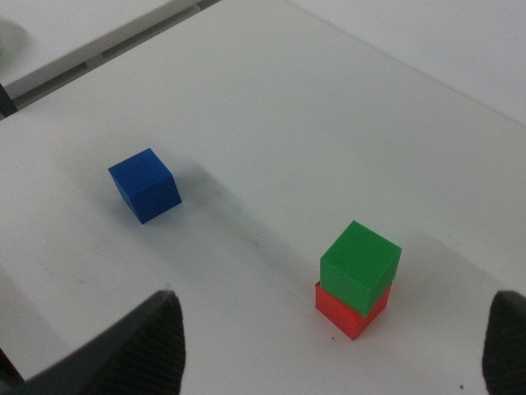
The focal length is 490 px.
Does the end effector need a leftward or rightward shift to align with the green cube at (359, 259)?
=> right
